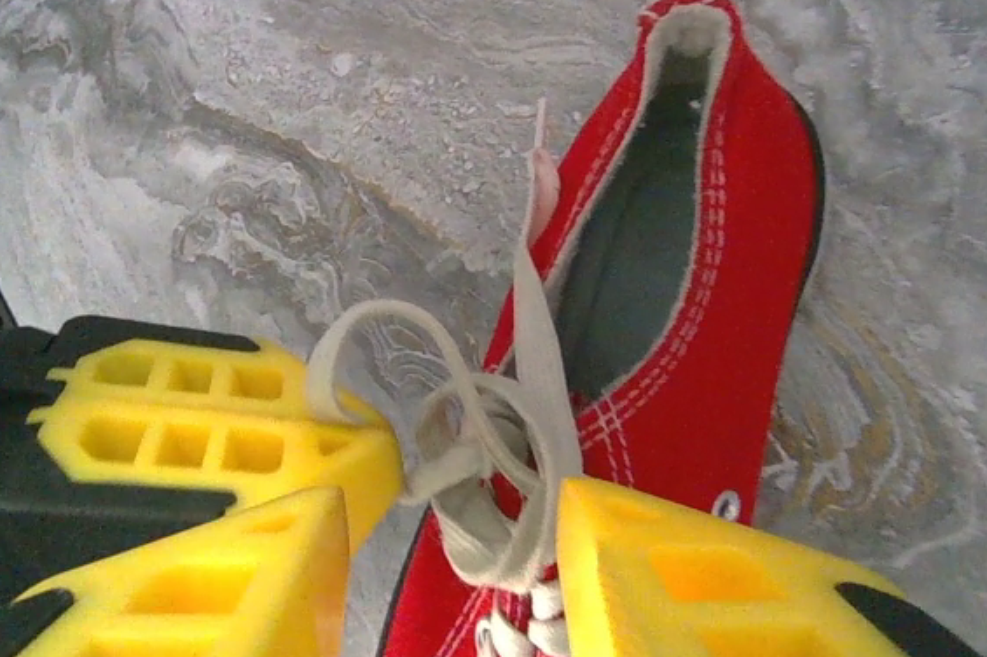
Query: If a spotlight sweeping sideways lit the shoe at pixel [641, 334] first and then the marble at pixel [245, 69], which way was it moving, left or right?
Result: left
Query: To push the marble at pixel [245, 69] away from the gripper, which side of it should your hand go on, right or left, as seen from the camera?
Result: right
Query: If the arm drove the camera straight at either of the shoe at pixel [641, 334] or the marble at pixel [245, 69] at the same speed, which would leave less time to stop before impact?
Result: the shoe
